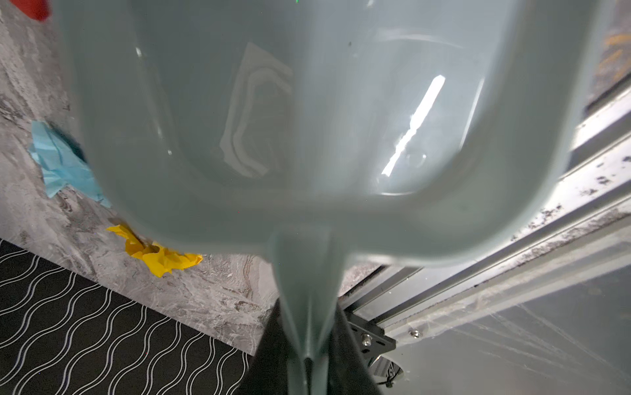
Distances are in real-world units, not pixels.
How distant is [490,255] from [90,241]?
469 mm

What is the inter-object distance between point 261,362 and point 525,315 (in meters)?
0.21

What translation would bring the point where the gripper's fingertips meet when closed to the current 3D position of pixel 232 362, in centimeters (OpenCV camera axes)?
(-17.3, 31.7, 40.0)

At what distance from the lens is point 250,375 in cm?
6.1

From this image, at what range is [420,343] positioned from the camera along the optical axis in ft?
0.77

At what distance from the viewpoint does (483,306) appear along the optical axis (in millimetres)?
173

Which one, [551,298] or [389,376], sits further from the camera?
[389,376]

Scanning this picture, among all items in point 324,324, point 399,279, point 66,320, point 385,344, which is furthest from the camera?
point 66,320

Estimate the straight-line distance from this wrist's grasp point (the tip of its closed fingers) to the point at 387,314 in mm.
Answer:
172

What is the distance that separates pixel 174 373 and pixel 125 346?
10.9 cm

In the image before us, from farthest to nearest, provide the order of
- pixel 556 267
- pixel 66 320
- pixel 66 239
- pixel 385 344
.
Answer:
pixel 66 320 → pixel 66 239 → pixel 385 344 → pixel 556 267

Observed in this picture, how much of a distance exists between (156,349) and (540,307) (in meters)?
0.62

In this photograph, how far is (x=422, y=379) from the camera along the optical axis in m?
0.29

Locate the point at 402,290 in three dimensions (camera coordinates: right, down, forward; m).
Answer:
(0.081, 0.085, 0.194)

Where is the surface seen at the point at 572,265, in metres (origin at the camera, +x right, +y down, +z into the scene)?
(0.156, 0.044, 0.131)

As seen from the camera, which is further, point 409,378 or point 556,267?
point 409,378

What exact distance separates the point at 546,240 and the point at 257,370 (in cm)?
17.0

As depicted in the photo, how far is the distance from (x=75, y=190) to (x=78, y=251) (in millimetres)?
185

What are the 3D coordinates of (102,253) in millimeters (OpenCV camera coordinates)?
(-313, 96, 333)

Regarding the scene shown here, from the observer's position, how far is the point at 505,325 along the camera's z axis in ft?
0.59

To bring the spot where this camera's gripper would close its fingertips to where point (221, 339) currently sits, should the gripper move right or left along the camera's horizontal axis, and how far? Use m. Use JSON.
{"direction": "left", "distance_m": 0.179}

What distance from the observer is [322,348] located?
0.07 m

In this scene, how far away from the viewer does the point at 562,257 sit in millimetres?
130

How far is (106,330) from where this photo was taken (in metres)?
0.45

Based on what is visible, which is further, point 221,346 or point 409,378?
point 221,346

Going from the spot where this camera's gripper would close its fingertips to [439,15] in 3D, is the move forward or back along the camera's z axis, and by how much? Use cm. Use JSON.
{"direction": "back", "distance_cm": 3.8}

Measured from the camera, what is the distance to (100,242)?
311 millimetres
